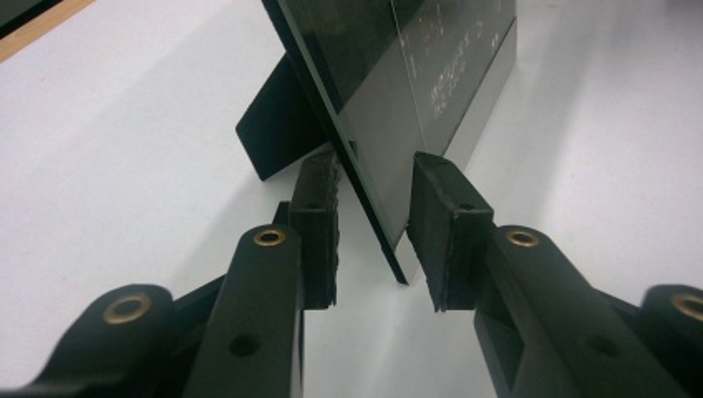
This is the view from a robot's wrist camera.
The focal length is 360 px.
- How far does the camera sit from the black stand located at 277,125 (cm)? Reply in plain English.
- I'd say 17.4 cm.
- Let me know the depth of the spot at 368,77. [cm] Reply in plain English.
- Estimated at 9.3 cm.
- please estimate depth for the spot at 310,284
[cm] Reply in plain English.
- It's 8.2 cm away.
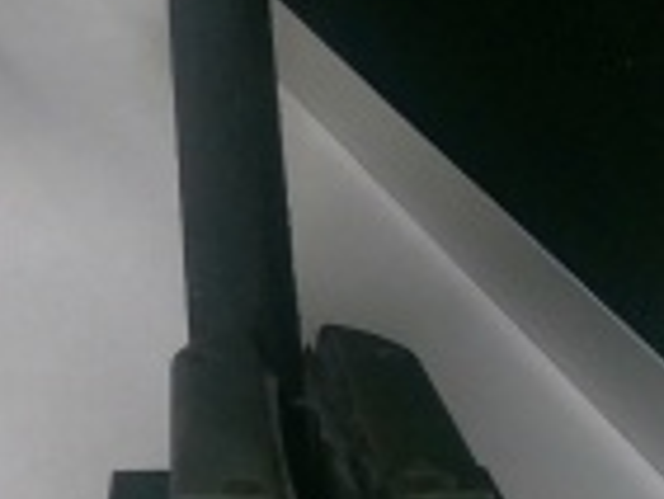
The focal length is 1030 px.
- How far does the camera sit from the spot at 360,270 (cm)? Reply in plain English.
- I'd say 18.5 cm.
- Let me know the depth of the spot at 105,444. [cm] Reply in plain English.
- Estimated at 15.9 cm.
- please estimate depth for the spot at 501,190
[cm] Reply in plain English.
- It's 16.1 cm away.
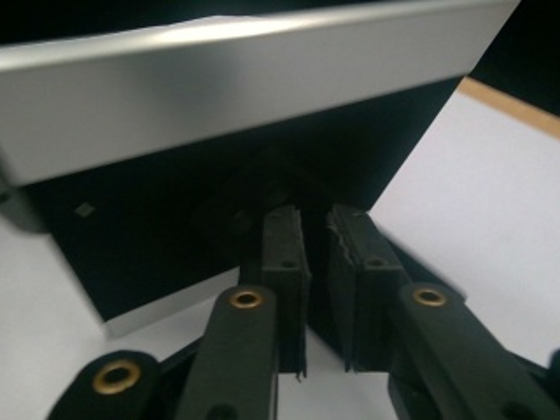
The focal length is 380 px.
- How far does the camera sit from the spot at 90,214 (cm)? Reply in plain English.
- I'd say 11.3 cm.
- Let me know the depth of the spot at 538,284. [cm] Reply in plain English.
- Estimated at 23.5 cm.
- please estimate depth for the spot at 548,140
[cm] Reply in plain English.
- It's 36.1 cm away.
